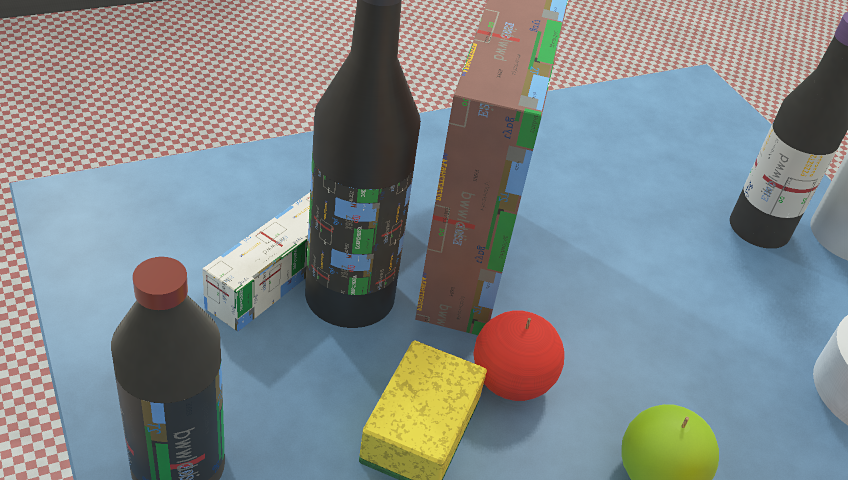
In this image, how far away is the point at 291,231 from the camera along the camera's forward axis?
2.604 feet

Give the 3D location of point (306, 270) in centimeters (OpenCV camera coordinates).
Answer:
(-9.6, 2.5, 78.9)

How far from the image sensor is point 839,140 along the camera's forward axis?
2.761ft

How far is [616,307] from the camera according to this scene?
84.3cm

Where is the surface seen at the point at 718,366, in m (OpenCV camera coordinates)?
(0.246, 0.106, 0.807)

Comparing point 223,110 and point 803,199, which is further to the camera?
point 223,110

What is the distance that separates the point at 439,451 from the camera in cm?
66.5

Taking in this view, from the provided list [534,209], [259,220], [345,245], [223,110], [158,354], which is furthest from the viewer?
[223,110]

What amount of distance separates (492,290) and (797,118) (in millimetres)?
314

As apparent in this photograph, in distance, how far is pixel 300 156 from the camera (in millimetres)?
939

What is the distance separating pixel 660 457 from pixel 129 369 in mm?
359

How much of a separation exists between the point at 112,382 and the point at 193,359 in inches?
7.24

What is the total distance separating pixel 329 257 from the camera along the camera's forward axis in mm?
740

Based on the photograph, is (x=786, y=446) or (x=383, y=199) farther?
(x=786, y=446)

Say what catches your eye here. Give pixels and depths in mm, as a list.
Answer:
- box [487, 159]: 677 mm

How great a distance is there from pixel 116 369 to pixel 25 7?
73.94 inches

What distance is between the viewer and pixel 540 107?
64.9cm

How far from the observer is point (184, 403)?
0.585 m
